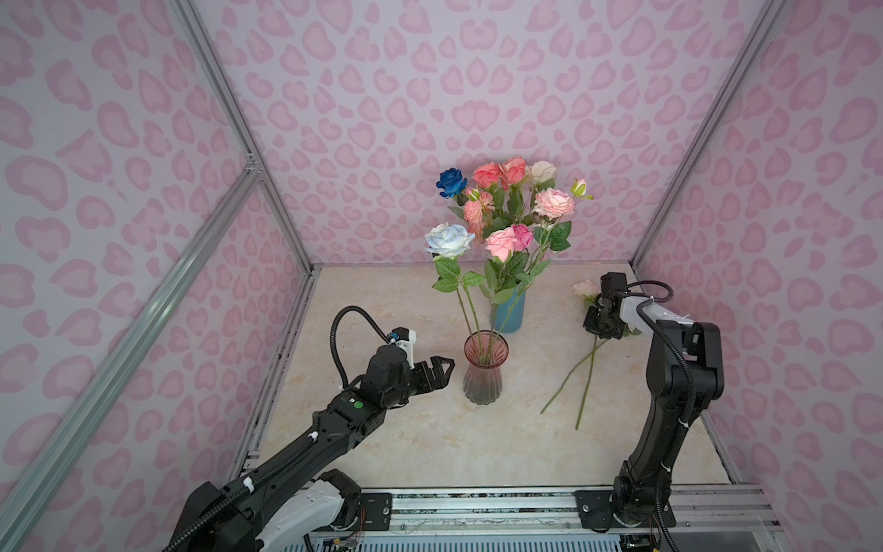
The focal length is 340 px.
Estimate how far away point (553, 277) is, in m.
1.196
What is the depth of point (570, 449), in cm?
83.4
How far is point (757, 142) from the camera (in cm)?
77.5
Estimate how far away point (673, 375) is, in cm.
54.6
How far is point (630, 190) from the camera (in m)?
1.044
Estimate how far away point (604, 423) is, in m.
0.873
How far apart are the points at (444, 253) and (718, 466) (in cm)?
82.2
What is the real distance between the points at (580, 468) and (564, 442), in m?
0.064
